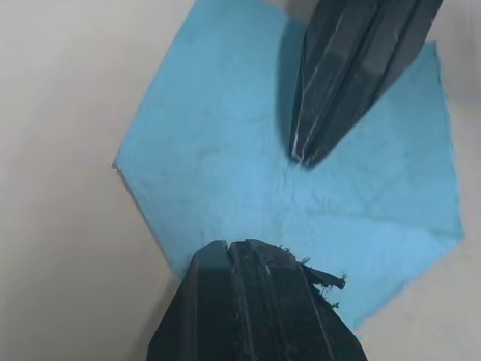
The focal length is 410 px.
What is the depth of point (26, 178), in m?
0.11
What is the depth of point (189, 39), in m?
0.13
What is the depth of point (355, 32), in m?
0.11
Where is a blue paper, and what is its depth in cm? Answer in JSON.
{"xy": [205, 166], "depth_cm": 11.1}
